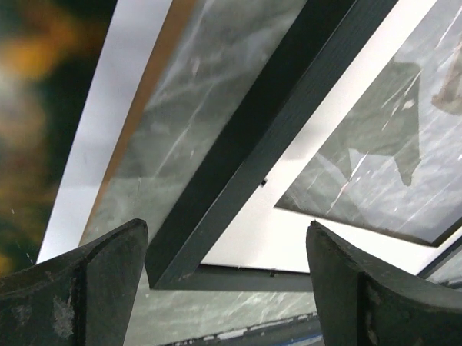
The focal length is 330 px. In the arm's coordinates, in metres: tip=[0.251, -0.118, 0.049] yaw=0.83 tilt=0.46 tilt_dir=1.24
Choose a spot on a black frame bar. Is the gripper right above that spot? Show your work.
Black frame bar: pixel (333, 28)
Where the gripper would land: (203, 187)
Gap right in the picture ≈ 0.055 m
Gap up in the picture ≈ 0.073 m
Picture right, in the arm's axes = (cos(yaw), sin(yaw)) = (cos(0.83), sin(0.83)) = (0.675, 0.738)
Picture up, in the arm's axes = (-sin(yaw), cos(yaw)) = (-0.738, 0.675)
Move = gap right * picture right + gap up * picture up = 0.055 * (0.675, 0.738) + 0.073 * (-0.738, 0.675) = (-0.017, 0.090) m
New position = tip + move = (0.251, -0.118) + (-0.017, 0.090) = (0.234, -0.028) m
Distance to move = sqrt((-0.017)^2 + 0.090^2) = 0.092 m
Lined up (within 0.02 m)? 0.092 >= 0.02, so no
